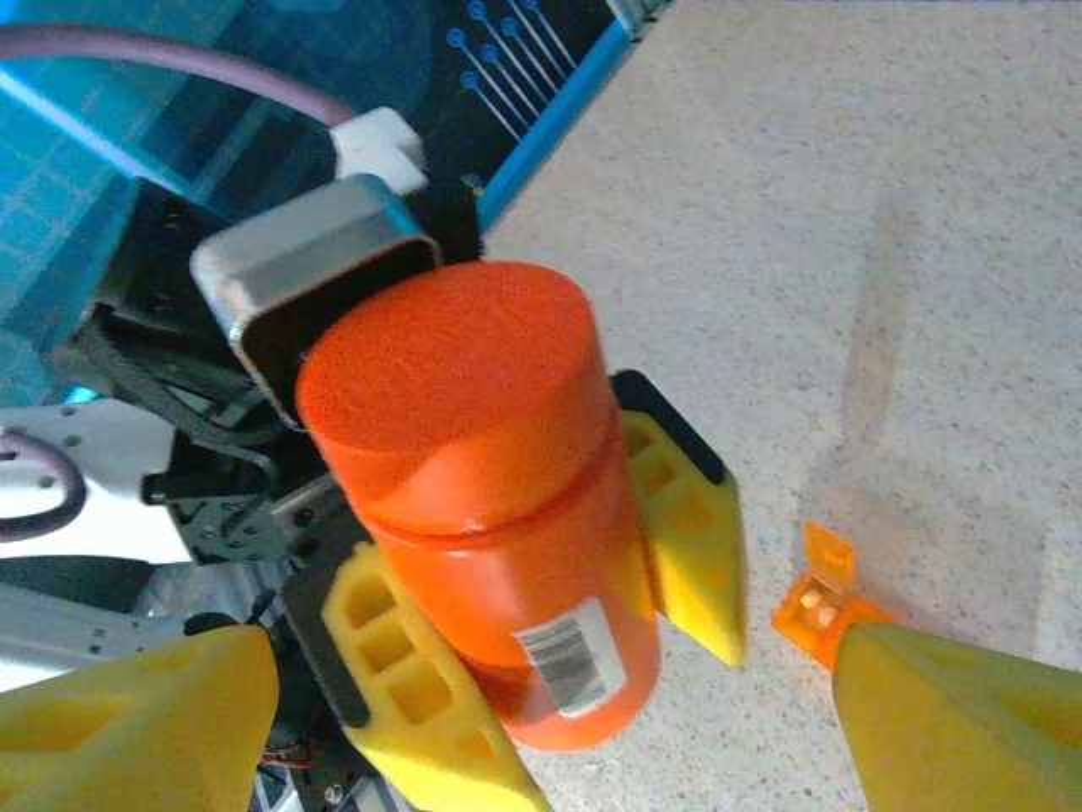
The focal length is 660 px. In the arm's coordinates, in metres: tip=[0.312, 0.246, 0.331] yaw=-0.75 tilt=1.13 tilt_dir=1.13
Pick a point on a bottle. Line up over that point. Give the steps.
Bottle: pixel (492, 510)
Going straight down, the gripper lands at: (912, 790)
Error right in the image ~ -0.004 m
Error up in the image ~ 0.019 m
Image right, in the arm's axes = (cos(yaw), sin(yaw)) = (cos(-0.75), sin(-0.75)) = (0.732, -0.682)
Image up, in the arm's axes = (-sin(yaw), cos(yaw)) = (0.682, 0.732)
Move = error right * image right + error up * image up = -0.004 * (0.732, -0.682) + 0.019 * (0.682, 0.732) = (0.010, 0.017) m
Target = tip + move = (0.312, 0.246) + (0.010, 0.017) = (0.322, 0.263) m
Distance to move = sqrt(0.010**2 + 0.017**2) = 0.01972 m
Lined up before moving (within 0.02 m)? 0.01972 < 0.02, so yes
